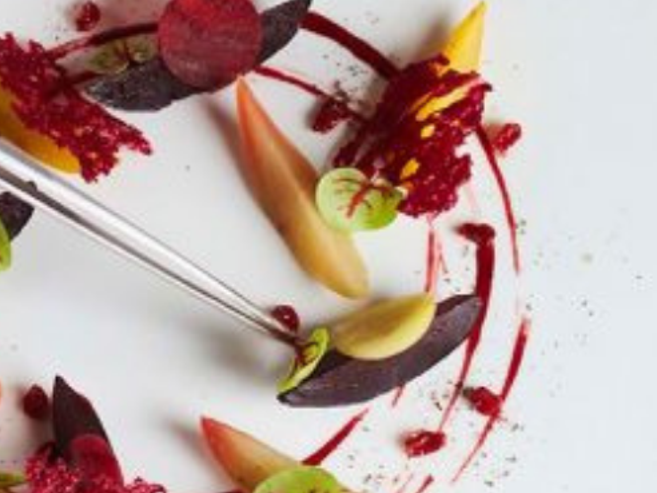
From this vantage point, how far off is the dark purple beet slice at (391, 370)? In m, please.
Maybe 0.674 metres.
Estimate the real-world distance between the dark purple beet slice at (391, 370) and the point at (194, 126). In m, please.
Roughly 0.083 metres.
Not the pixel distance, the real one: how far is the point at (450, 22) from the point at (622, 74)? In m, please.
Roughly 0.047 metres in a straight line.
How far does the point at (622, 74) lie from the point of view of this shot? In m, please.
Around 0.703 metres.
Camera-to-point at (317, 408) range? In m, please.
It's 0.677 metres away.
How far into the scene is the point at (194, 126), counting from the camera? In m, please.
Its depth is about 0.708 metres.
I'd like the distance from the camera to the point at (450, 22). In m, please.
Around 0.714 metres.
